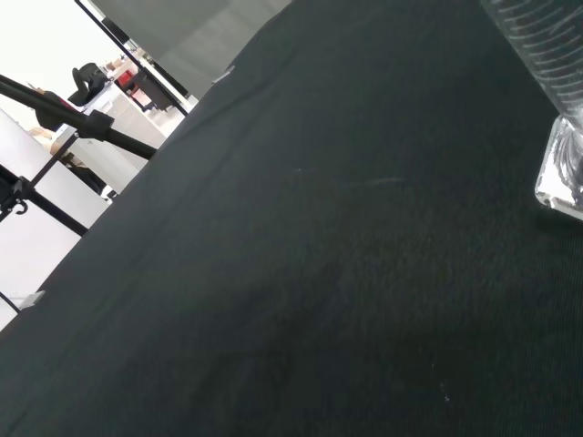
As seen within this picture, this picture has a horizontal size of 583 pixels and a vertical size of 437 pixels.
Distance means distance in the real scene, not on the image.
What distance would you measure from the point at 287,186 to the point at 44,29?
241.21 inches

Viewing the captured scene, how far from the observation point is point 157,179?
62.3 centimetres

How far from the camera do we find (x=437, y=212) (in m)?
0.217

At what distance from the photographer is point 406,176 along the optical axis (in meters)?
0.253

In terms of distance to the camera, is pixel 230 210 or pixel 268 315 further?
pixel 230 210

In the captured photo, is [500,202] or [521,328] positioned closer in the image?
[521,328]

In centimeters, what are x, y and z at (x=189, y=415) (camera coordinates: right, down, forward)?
(-4.3, 8.2, 23.2)

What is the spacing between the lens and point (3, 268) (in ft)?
7.499

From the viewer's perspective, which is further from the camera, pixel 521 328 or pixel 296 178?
pixel 296 178

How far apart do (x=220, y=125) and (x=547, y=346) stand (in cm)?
49.9

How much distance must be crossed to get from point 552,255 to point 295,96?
13.73 inches

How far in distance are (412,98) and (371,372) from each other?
7.13 inches

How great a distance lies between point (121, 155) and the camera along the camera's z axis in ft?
10.065

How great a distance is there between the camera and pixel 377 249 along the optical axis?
226 millimetres

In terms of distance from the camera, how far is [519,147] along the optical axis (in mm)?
212

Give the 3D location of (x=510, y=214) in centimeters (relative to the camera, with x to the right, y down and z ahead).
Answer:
(7.3, -0.2, 18.8)

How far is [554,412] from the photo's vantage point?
13.0 cm
